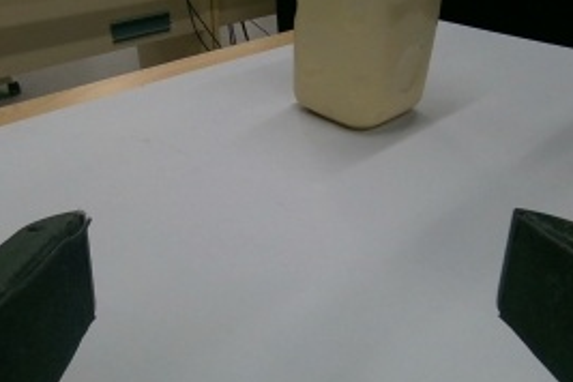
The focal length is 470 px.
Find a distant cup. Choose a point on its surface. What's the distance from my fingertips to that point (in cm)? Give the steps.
Where the fingertips would meet: pixel (285, 235), depth ≈ 11.4 cm
Distant cup: pixel (370, 33), depth ≈ 29.6 cm
Forward = object depth − fingertip depth = 29.6 − 11.4 = 18.2 cm
Right of the fingertips ≈ 7.0 cm
Down from the fingertips ≈ -11.6 cm
Total distance = √(forward² + right² + down²) = √(18.2² + 7.0² + (-11.6)²) = 22.7 cm
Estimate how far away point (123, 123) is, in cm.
36.3
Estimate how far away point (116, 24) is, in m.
1.44
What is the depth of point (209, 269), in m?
0.23
